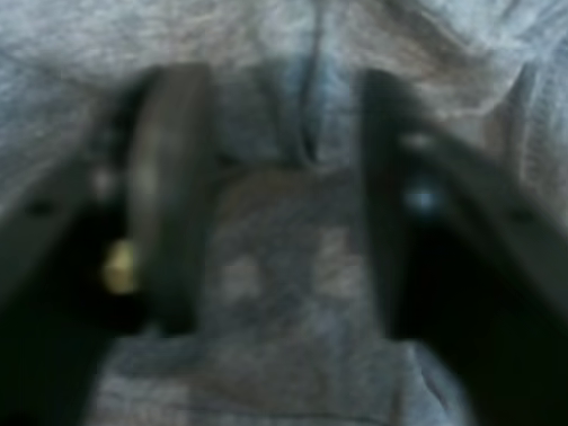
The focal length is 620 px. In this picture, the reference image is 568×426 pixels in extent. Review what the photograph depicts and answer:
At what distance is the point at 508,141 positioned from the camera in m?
0.137

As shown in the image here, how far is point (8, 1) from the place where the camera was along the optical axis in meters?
0.127

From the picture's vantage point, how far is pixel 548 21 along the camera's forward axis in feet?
0.414

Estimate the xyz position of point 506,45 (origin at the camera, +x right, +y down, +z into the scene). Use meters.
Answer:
(0.047, -0.035, 0.128)

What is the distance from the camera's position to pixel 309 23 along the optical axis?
0.127 meters

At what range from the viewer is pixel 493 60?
129 millimetres

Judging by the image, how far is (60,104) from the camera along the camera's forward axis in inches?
5.40

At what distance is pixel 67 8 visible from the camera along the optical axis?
12.8cm

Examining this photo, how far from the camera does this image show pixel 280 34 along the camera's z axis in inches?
5.05

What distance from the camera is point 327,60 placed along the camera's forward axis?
0.424 ft
